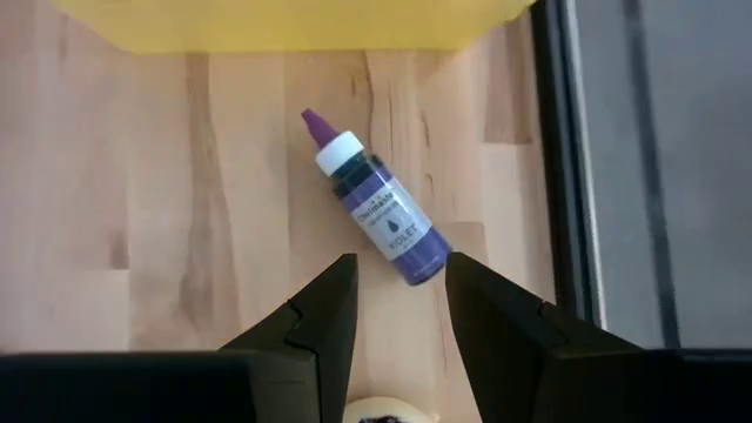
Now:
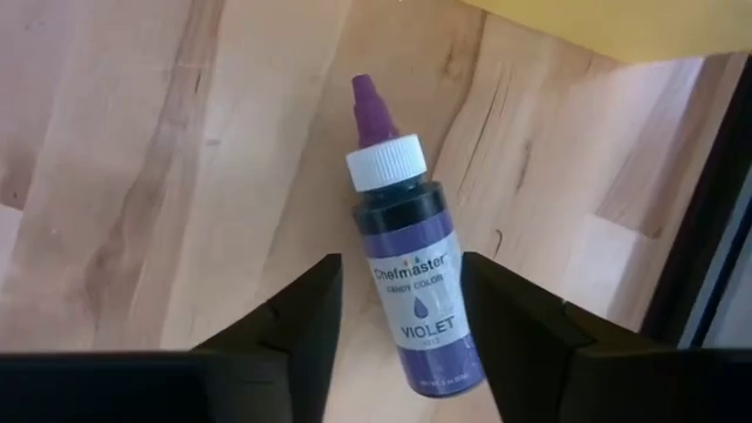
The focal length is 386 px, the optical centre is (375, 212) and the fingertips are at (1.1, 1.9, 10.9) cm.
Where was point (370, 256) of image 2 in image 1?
[351, 210]
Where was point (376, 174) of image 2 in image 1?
[335, 160]
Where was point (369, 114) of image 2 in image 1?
[318, 129]
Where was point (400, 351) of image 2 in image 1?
[394, 263]
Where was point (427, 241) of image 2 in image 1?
[379, 184]
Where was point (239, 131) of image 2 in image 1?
[244, 172]
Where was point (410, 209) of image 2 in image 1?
[362, 170]
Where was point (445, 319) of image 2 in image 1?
[410, 226]
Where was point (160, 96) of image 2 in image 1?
[189, 171]
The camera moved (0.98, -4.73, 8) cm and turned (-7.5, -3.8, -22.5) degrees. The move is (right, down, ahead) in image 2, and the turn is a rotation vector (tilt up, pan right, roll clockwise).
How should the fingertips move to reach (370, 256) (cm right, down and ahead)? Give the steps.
Match in image 1: (351, 210)
Lens distortion: small
Corrected for the turn = (351, 210) rotated by (7.5, 3.8, 22.5) degrees = (388, 156)
Shift in y = 156 - 256 = -100 px
Pixels from centre = 156 - 212 = -56 px
Depth = (focal length * move down - pixels from centre * move ahead) / shift = (386 * (-4.73) - (-56) * 8) / (-100) = (-1825.78 - (-448)) / (-100) = -1377.78 / (-100) = 13.8 cm
Right of the camera = (x - centre x) * depth / focal length = (370 - 375) * 13.8 / 386 = -0.2 cm
Down from the camera = (y - centre y) * depth / focal length = (256 - 212) * 13.8 / 386 = 1.6 cm
Offset = (right, down, depth) - fingertips = (-0.2, 1.6, 13.8) - (1.1, 1.9, 10.9) = (-1.3, -0.3, 2.9) cm
Is that point where the fingertips would close? no
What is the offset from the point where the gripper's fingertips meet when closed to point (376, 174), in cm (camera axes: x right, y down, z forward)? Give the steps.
Match in image 1: (335, 160)
Lens distortion: small
Corrected for the turn = (335, 160) rotated by (7.5, 3.8, 22.5) degrees = (393, 102)
Shift in y = 102 - 174 = -72 px
Pixels from centre = 102 - 212 = -110 px
Depth = (focal length * move down - pixels from centre * move ahead) / shift = (386 * (-4.73) - (-110) * 8) / (-72) = (-1825.78 - (-880)) / (-72) = -945.78 / (-72) = 13.1 cm
Right of the camera = (x - centre x) * depth / focal length = (376 - 375) * 13.1 / 386 = 0.0 cm
Down from the camera = (y - centre y) * depth / focal length = (174 - 212) * 13.1 / 386 = -1.3 cm
Offset = (right, down, depth) - fingertips = (0.0, -1.3, 13.1) - (1.1, 1.9, 10.9) = (-1.1, -3.2, 2.2) cm
Is that point where the fingertips would close? no
